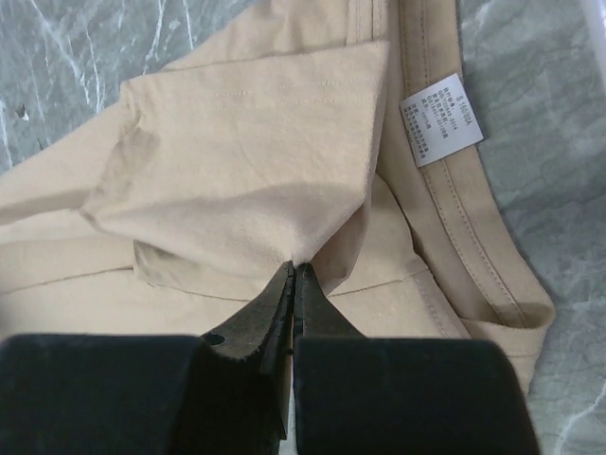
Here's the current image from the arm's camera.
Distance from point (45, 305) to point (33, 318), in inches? 1.8 inches
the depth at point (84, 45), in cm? 27.0 centimeters
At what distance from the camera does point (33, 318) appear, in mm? 434 millimeters
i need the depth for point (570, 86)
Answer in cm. 14.4 centimeters
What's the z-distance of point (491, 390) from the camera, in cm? 3.1 centimeters
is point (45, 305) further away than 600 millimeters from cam no
